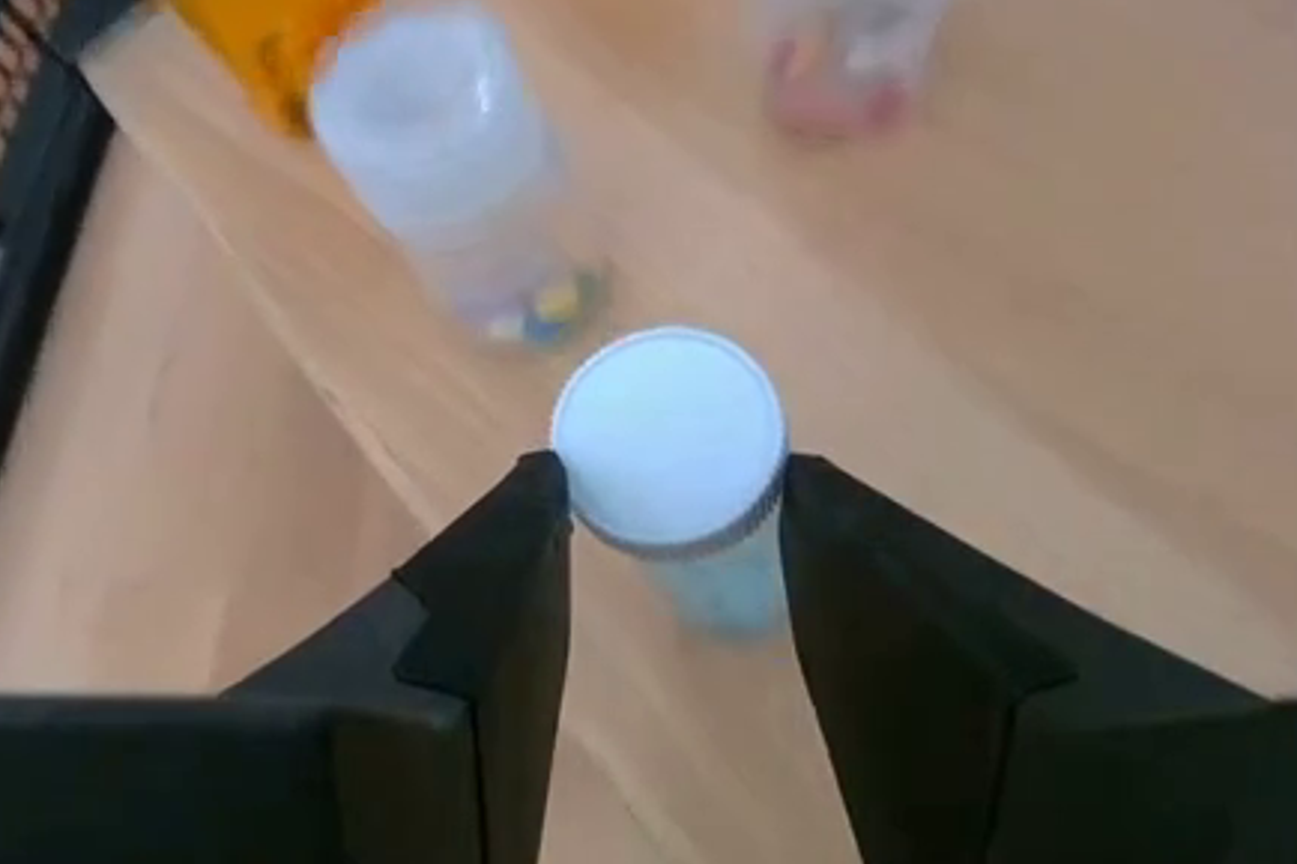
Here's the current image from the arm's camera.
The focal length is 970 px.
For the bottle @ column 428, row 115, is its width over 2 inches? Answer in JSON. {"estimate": false}
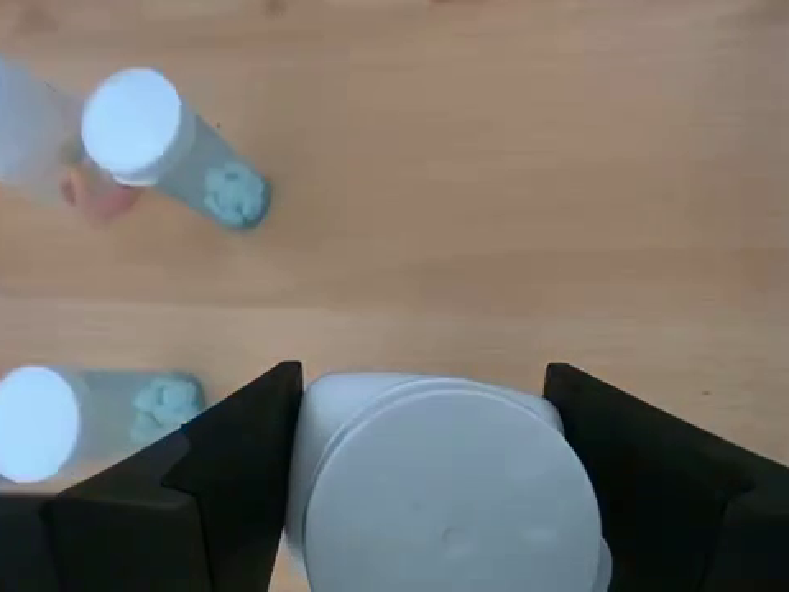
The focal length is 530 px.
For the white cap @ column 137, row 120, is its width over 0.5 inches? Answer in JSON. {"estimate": true}
